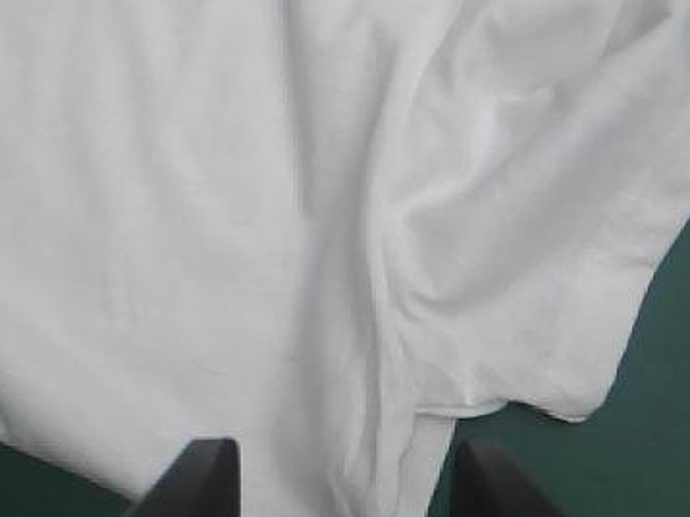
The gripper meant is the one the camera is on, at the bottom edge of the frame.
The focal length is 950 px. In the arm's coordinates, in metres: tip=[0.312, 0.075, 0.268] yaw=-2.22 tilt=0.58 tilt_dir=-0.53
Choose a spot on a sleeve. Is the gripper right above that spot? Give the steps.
Sleeve: pixel (563, 128)
Going straight down, the gripper lands at: (377, 482)
Offset right in the picture ≈ 0.060 m
Offset up in the picture ≈ 0.113 m
Picture right, in the arm's axes = (cos(yaw), sin(yaw)) = (cos(-2.22), sin(-2.22)) = (-0.605, -0.797)
Picture up, in the arm's axes = (-sin(yaw), cos(yaw)) = (0.797, -0.605)
Move = offset right × picture right + offset up × picture up = 0.060 × (-0.605, -0.797) + 0.113 × (0.797, -0.605) = (0.054, -0.116) m
New position = tip + move = (0.312, 0.075) + (0.054, -0.116) = (0.366, -0.041) m
Distance to move = √(0.054² + (-0.116)²) = 0.128 m
Lined up (within 0.02 m)? 0.128 ≥ 0.02, so no
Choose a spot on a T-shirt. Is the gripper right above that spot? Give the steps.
T-shirt: pixel (303, 149)
Going straight down, the gripper lands at: (377, 482)
Offset right in the picture ≈ -0.026 m
Offset up in the picture ≈ 0.111 m
Picture right, in the arm's axes = (cos(yaw), sin(yaw)) = (cos(-2.22), sin(-2.22)) = (-0.605, -0.797)
Picture up, in the arm's axes = (-sin(yaw), cos(yaw)) = (0.797, -0.605)
Move = offset right × picture right + offset up × picture up = -0.026 × (-0.605, -0.797) + 0.111 × (0.797, -0.605) = (0.104, -0.046) m
New position = tip + move = (0.312, 0.075) + (0.104, -0.046) = (0.416, 0.029) m
Distance to move = √(0.104² + (-0.046)²) = 0.114 m
Lined up (within 0.02 m)? 0.114 ≥ 0.02, so no
